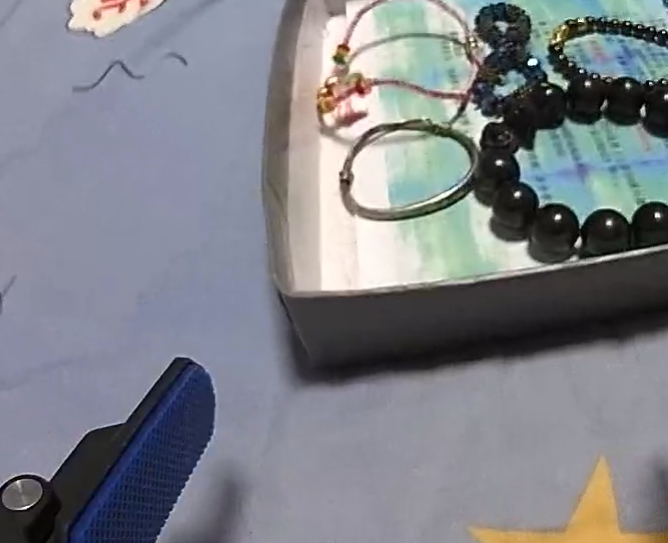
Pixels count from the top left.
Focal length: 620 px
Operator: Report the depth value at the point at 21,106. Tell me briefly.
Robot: 10.7 inches.
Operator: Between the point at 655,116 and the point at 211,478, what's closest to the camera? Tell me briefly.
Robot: The point at 211,478 is the nearer one.
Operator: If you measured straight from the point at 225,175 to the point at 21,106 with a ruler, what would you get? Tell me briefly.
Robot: My estimate is 5.4 inches.
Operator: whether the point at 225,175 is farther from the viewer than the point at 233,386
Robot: Yes.
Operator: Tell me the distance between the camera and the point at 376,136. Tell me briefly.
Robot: Estimated at 8.5 inches.
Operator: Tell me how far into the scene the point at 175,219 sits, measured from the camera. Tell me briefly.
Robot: Around 8.3 inches.
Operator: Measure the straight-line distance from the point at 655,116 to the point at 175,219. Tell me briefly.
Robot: roughly 6.8 inches
